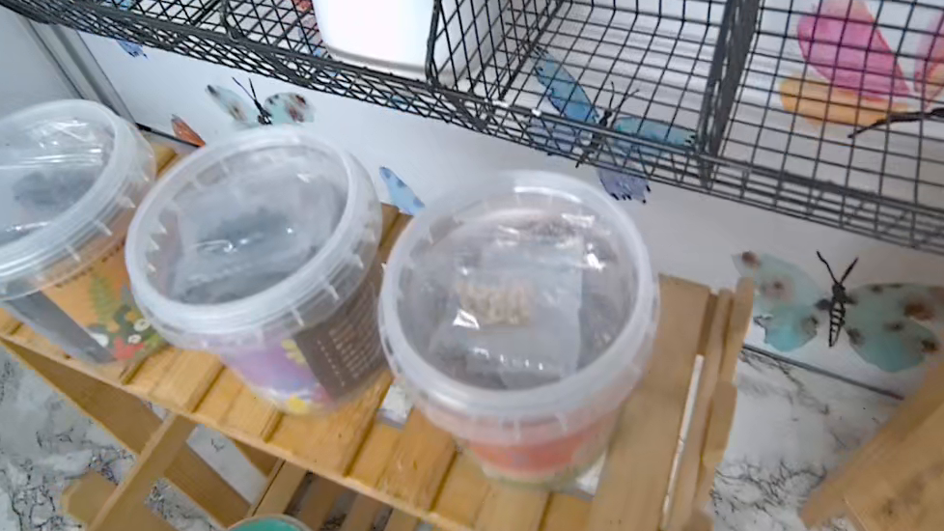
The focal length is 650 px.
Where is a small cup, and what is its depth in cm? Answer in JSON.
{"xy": [25, 204], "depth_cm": 20.4}
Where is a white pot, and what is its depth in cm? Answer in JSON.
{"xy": [373, 3], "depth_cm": 28.3}
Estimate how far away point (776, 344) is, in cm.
51.5
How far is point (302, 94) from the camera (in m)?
0.606
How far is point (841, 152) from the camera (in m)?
0.400
